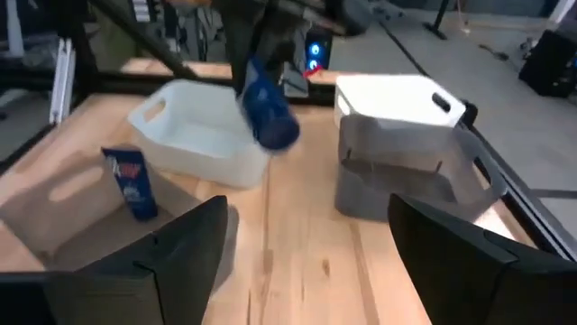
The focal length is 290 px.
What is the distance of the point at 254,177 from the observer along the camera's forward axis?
0.414 metres

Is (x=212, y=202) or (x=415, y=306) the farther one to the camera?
(x=415, y=306)

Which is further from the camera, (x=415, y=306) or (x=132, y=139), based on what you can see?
(x=132, y=139)

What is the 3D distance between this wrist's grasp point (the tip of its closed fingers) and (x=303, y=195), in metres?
0.310

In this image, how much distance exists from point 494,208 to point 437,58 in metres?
3.448

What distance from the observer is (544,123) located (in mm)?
2341

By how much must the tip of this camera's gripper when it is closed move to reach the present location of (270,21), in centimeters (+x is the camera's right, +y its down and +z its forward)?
(-2.3, -12.7, 11.9)

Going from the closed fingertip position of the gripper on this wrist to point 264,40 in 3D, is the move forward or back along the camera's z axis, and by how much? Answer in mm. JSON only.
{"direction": "forward", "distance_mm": 129}

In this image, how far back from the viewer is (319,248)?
351 mm

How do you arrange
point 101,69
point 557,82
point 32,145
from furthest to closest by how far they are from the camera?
point 557,82
point 101,69
point 32,145

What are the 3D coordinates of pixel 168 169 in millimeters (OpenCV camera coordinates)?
(-174, 14, 429)

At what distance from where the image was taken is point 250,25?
0.228 m

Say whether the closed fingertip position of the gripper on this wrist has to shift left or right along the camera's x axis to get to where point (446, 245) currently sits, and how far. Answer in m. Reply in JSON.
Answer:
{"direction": "right", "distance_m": 0.033}

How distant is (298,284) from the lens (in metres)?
0.315

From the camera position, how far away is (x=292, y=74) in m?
0.639

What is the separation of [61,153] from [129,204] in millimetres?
207

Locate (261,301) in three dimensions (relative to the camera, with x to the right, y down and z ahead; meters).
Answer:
(-0.026, 0.144, 0.298)

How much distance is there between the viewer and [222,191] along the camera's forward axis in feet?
1.355

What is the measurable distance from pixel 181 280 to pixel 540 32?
17.628ft

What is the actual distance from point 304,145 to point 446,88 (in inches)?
108.58

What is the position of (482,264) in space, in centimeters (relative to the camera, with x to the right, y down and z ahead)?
(4.5, 2.4, 6.7)

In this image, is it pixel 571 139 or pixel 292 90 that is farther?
pixel 571 139

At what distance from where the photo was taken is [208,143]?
49.2 cm

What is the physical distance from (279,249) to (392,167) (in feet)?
0.791

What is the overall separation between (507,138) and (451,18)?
2.989 meters

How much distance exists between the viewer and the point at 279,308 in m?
0.294

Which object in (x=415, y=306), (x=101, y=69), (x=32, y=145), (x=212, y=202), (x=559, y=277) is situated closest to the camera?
(x=559, y=277)
